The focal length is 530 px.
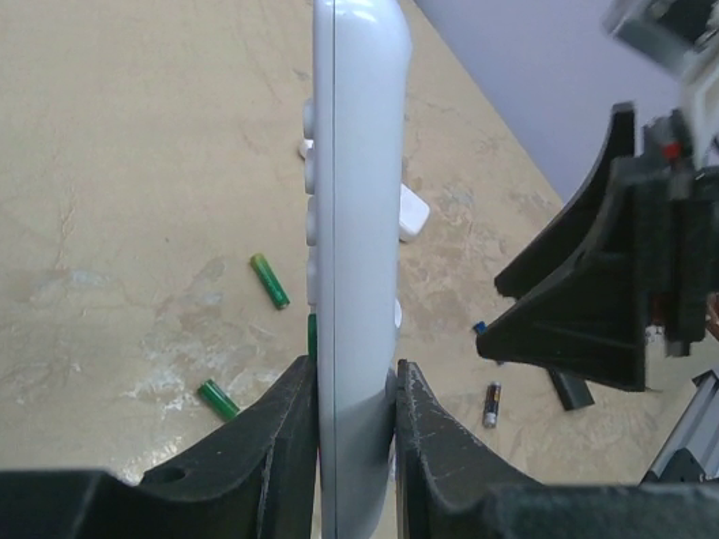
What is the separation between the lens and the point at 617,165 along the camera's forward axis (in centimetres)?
19.6

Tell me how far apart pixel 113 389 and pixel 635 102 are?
2.270 feet

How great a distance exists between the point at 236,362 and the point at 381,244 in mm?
257

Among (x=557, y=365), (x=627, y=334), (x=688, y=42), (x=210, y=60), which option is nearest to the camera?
(x=688, y=42)

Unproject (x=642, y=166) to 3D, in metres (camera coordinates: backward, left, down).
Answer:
(-0.189, -0.103, -0.038)

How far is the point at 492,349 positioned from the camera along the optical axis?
0.856 ft

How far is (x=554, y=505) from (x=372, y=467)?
0.100 m

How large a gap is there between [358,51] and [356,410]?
75 millimetres

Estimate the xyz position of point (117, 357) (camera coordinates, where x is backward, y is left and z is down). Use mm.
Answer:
(-307, 137, 50)

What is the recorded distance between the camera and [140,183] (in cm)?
38.0

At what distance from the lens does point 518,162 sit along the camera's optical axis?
2.375 feet

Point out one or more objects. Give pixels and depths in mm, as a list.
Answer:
- slim white remote control (354, 199): 103 mm

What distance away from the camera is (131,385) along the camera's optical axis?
0.991 ft

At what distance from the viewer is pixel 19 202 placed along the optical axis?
327mm

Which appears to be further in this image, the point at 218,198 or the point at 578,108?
the point at 578,108

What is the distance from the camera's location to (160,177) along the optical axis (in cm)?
39.2

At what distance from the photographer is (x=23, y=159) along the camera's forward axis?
0.343m

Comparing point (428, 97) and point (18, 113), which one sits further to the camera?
point (428, 97)
